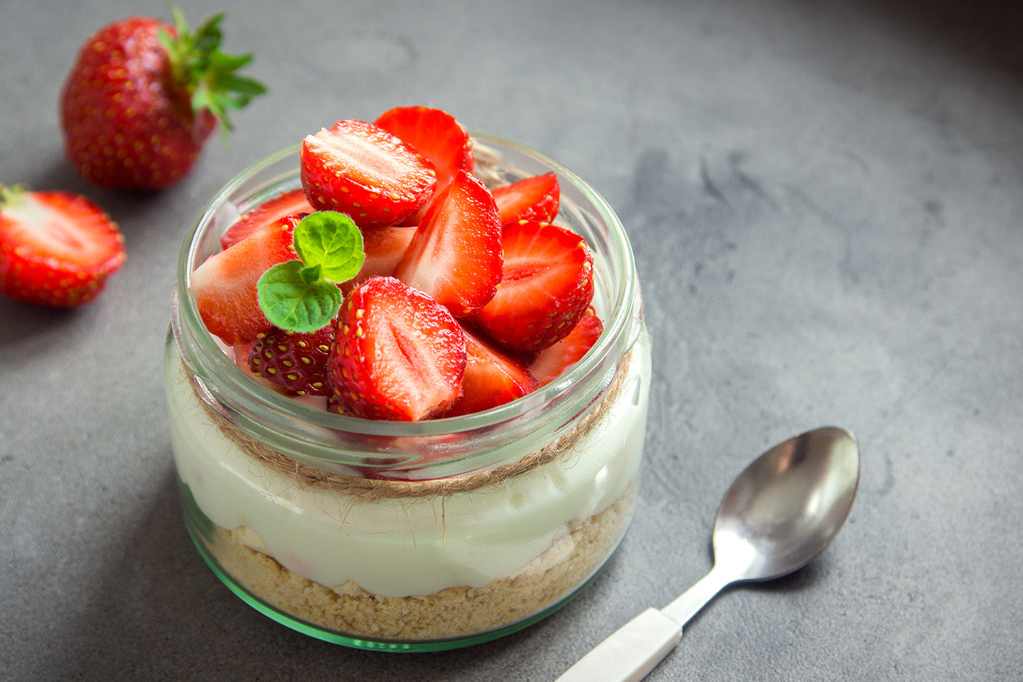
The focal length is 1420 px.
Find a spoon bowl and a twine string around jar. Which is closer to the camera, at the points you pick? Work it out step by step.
Spoon bowl: pixel (787, 504), depth ≈ 30.6 cm
Twine string around jar: pixel (409, 485), depth ≈ 24.9 cm
Compare the depths: 24.9 < 30.6
Closer to the camera: twine string around jar
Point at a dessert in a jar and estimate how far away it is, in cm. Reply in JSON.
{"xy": [406, 385], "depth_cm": 23.9}
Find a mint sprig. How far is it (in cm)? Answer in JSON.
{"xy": [312, 273], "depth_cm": 24.2}
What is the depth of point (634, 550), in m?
0.307
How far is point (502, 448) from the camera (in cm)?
24.9
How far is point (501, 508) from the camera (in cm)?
25.5
